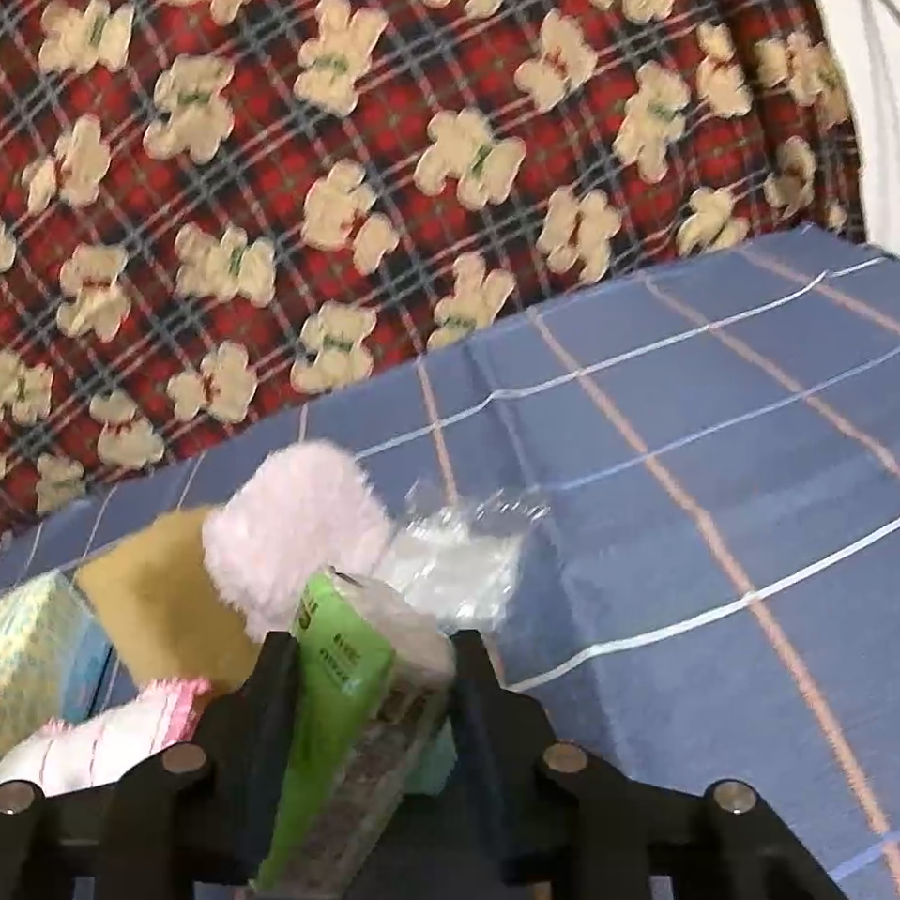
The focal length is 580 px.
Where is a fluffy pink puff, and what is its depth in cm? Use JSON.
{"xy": [306, 511], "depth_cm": 19.1}
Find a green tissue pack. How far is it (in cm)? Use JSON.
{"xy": [373, 663], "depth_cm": 9.8}
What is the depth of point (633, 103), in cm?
30.2
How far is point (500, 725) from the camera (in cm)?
8.6
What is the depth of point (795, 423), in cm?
19.6
